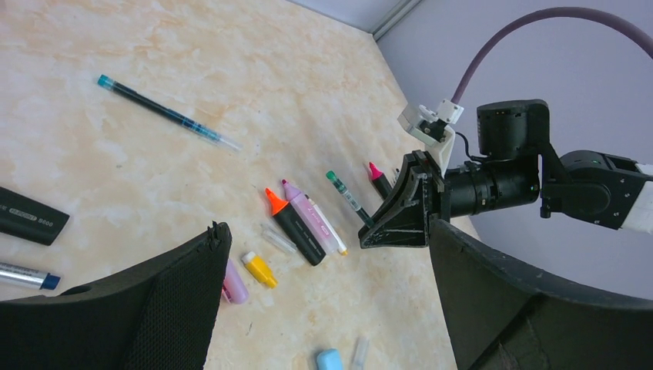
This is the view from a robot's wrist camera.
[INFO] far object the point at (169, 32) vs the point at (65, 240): The point at (169, 32).
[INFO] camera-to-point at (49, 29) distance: 11.3 inches.
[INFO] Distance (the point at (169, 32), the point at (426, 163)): 12.9 inches.
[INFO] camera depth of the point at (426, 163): 14.6 inches.
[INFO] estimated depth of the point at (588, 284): 26.4 inches.
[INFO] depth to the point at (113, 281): 3.3 inches.
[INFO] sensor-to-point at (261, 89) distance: 17.6 inches.
